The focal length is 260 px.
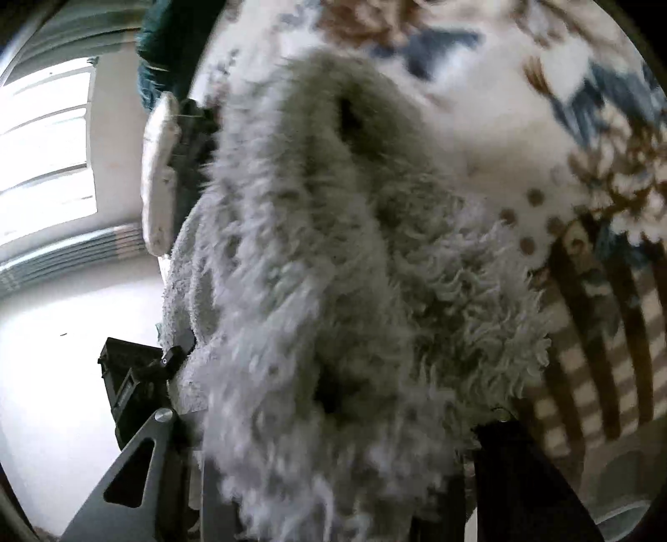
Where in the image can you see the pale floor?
[63, 334]

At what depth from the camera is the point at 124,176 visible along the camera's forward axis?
1.30 metres

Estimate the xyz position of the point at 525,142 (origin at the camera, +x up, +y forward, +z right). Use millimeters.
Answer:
(69, 84, 96)

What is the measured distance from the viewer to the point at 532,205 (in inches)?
3.57

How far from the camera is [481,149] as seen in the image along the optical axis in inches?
4.04

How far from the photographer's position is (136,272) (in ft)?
6.47

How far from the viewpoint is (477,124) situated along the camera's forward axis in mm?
100

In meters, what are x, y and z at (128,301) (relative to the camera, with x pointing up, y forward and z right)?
(-0.178, 1.795, -1.877)

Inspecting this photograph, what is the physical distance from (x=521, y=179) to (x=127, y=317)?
8.316 feet

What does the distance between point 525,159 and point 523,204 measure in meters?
0.02

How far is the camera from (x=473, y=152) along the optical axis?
0.11m

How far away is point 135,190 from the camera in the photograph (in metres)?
1.47

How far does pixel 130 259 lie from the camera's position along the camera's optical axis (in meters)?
1.81
